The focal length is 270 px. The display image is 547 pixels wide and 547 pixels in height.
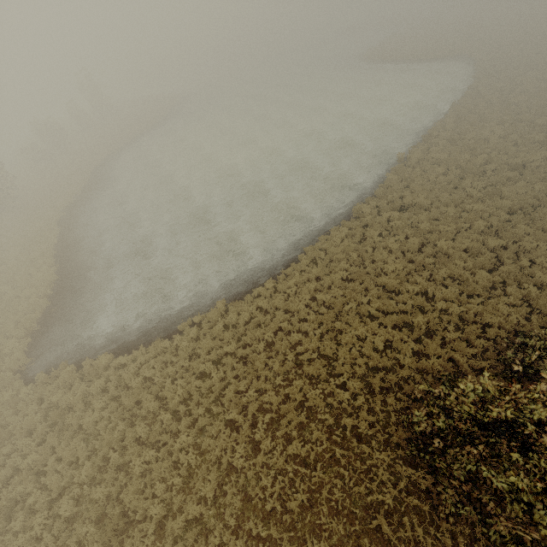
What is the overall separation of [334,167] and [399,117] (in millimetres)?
10931

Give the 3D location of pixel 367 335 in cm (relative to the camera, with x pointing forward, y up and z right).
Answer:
(1162, -263, 401)

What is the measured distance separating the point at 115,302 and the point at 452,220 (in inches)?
803

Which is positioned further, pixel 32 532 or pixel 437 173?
pixel 437 173

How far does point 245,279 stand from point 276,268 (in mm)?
1902

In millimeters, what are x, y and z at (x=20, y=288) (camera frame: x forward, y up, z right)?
(19188, -1049, -17718)

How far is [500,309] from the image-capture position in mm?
11039

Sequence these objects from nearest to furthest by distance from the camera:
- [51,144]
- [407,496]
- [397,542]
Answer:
[397,542] → [407,496] → [51,144]

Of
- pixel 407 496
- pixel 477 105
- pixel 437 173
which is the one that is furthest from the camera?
pixel 477 105

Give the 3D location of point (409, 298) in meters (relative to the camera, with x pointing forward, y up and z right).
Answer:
(12.63, -1.16, 6.30)

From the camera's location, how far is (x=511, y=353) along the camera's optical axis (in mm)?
9477

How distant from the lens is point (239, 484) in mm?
9133

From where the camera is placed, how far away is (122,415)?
11.4 m

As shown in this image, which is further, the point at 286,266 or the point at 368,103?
the point at 368,103

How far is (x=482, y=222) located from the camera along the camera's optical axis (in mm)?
14469

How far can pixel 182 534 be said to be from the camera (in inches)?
335

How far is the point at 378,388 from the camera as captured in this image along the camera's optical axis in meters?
10.2

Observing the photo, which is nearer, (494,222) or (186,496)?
(186,496)

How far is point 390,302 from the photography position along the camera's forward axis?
41.4ft

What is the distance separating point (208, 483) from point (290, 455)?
9.31 feet

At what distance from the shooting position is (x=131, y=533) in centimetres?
896
